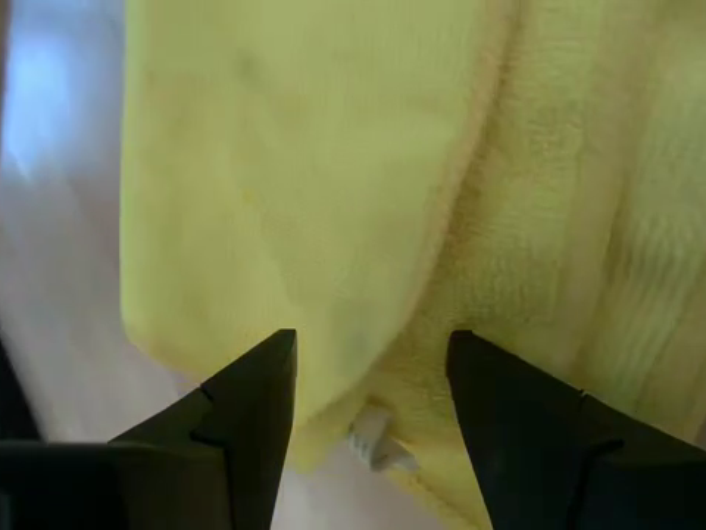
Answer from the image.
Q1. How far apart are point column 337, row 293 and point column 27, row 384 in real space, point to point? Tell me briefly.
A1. Looks like 37.3 centimetres.

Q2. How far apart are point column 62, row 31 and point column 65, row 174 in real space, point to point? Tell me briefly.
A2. Looks like 7.2 centimetres.

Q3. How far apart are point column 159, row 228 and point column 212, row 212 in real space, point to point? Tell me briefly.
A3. Looks like 2.6 centimetres.

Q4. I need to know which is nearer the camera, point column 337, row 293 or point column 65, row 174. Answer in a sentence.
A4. Point column 337, row 293 is closest.

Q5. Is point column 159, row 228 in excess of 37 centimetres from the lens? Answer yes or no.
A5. no

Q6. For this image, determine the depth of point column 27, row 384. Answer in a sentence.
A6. The depth is 37.5 centimetres.

